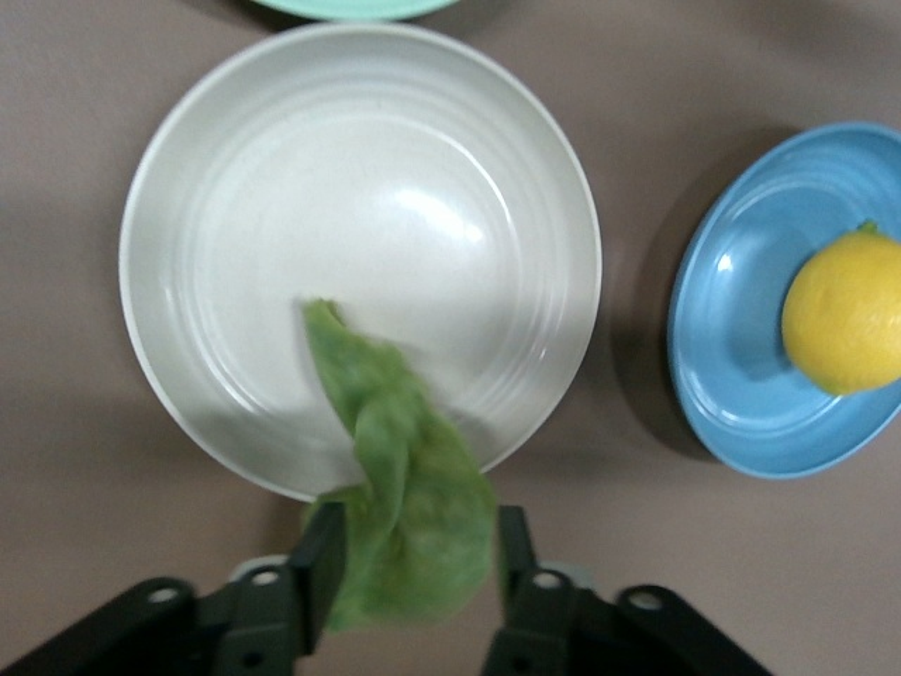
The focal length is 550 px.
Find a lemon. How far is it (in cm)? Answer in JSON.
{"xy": [842, 302], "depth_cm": 27.6}
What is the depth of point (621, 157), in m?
0.266
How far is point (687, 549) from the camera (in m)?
0.344
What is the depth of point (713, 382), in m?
0.303
